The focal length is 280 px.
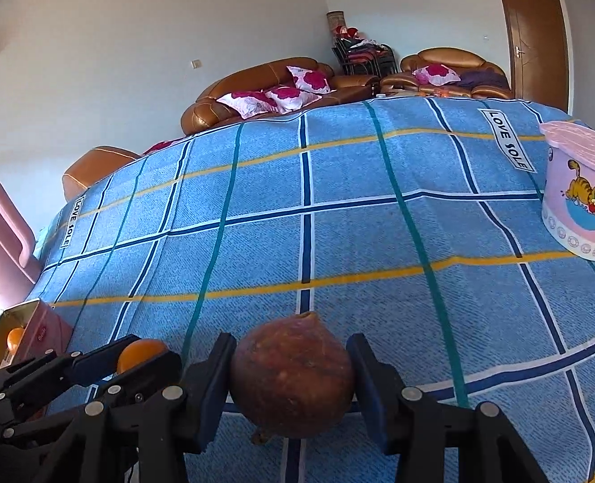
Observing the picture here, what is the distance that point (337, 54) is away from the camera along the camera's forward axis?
10.602 ft

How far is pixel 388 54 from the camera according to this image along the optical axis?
3019mm

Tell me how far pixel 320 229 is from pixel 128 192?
282 millimetres

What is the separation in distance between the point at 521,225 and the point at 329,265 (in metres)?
0.165

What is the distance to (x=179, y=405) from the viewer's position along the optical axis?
0.064m

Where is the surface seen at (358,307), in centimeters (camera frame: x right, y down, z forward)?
(3.5, 3.7, 15.1)

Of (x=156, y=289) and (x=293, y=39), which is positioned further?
(x=293, y=39)

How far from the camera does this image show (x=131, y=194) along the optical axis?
32.0 cm

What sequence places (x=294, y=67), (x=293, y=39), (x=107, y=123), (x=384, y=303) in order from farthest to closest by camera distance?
(x=293, y=39)
(x=294, y=67)
(x=107, y=123)
(x=384, y=303)

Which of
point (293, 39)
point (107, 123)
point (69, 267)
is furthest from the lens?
point (293, 39)

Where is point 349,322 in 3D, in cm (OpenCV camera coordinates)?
(2.9, 4.4, 14.5)

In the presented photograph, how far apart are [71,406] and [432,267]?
28.2 centimetres

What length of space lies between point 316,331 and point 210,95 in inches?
103.95

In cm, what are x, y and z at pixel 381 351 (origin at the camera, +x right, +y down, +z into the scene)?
(4.3, 5.5, 12.6)

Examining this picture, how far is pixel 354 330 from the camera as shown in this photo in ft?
0.461

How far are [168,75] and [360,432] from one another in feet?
9.093

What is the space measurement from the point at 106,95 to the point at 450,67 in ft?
11.704

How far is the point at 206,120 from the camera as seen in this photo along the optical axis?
2083mm

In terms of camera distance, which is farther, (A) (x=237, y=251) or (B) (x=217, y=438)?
(A) (x=237, y=251)

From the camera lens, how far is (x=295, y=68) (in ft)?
8.628

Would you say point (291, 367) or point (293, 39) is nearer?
point (291, 367)

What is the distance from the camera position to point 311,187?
9.82 inches

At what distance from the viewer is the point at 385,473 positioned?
0.259ft
